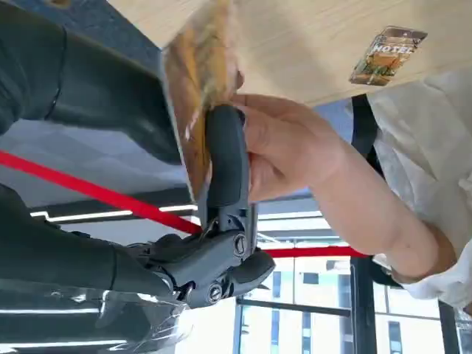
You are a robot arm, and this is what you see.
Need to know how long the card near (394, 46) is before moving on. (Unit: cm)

9.7cm

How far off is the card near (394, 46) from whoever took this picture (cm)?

40.4cm

